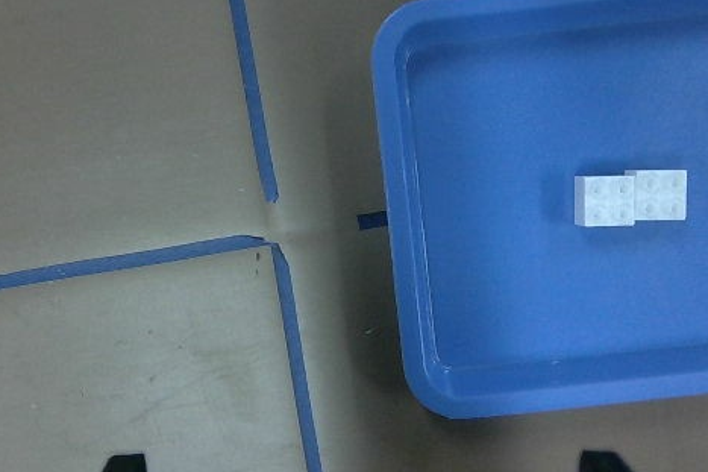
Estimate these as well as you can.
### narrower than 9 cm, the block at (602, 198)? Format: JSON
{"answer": true}

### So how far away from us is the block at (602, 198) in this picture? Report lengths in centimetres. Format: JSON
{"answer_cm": 44.9}

